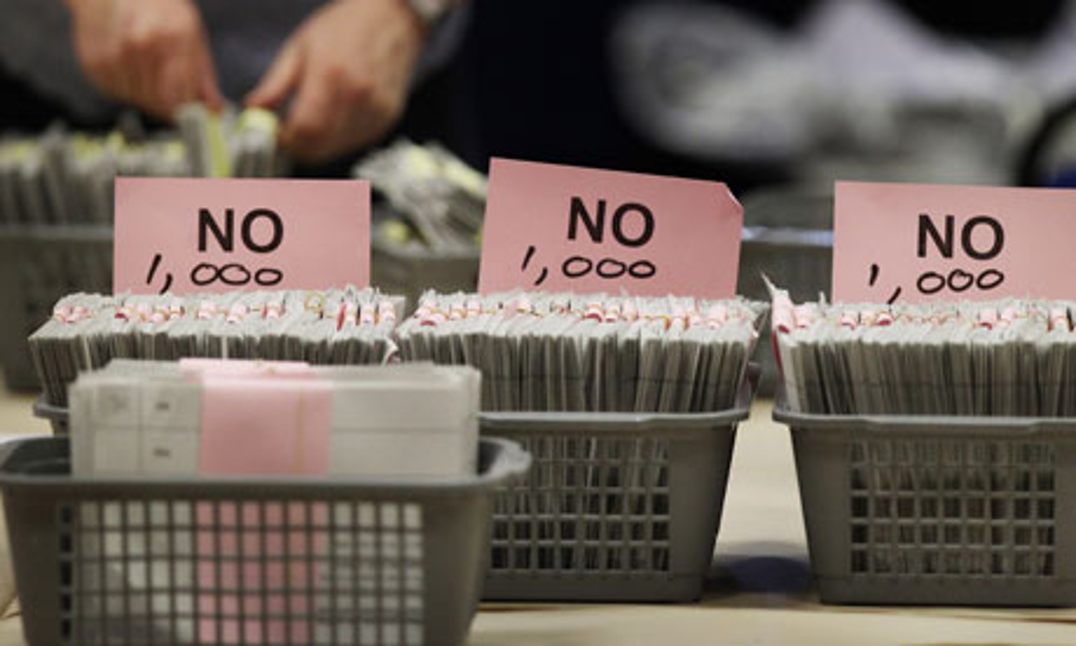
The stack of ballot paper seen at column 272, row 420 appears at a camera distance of 1.57 m.
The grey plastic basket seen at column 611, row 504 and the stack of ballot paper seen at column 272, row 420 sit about 0.34 m from each other.
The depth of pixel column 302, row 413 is 1.57 m.
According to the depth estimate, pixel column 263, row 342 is 1.78 m from the camera.
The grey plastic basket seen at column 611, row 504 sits 1.82 m from the camera.
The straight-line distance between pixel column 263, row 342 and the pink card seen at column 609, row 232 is 0.32 m.
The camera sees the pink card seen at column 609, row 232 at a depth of 1.97 m.
